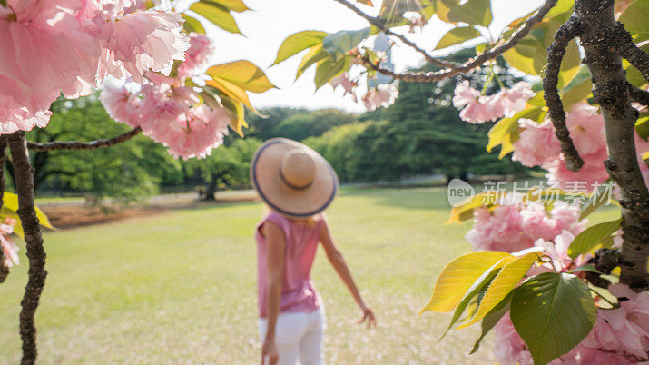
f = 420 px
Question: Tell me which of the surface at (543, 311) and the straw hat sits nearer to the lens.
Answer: the surface at (543, 311)

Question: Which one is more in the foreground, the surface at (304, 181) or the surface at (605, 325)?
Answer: the surface at (605, 325)

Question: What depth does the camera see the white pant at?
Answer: approximately 6.1 ft

